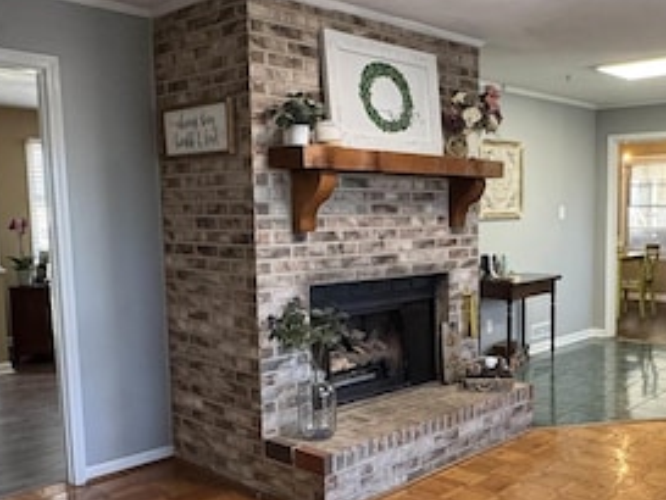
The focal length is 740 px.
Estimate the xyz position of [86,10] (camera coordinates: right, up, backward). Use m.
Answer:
(-1.14, 1.13, -3.80)

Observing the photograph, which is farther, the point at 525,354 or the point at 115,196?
the point at 525,354

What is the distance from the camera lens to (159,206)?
405 cm

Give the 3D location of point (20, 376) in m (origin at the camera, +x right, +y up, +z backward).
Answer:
(-2.47, -1.04, -6.35)

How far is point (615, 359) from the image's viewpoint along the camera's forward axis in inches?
240

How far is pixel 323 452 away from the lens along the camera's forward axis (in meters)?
3.21

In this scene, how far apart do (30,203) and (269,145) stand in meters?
4.39

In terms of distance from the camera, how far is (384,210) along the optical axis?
13.2 feet

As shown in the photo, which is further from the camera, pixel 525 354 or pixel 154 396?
pixel 525 354

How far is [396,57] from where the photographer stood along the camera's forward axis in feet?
13.1

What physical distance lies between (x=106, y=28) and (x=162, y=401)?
1.91m

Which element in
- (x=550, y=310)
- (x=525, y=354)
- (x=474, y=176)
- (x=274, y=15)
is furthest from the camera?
(x=550, y=310)

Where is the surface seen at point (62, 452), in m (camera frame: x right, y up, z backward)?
(-1.47, -1.13, -4.29)

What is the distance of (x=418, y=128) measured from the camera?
4.03 meters

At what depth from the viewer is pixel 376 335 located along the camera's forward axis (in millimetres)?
4260

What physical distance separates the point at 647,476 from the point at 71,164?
3.14m

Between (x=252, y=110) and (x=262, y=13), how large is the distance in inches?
17.4

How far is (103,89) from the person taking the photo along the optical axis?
3861mm

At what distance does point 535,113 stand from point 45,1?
4.14 metres

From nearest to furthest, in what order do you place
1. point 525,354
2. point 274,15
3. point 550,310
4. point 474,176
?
point 274,15
point 474,176
point 525,354
point 550,310

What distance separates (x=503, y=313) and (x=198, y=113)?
3265mm

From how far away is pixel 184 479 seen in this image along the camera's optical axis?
12.4 feet
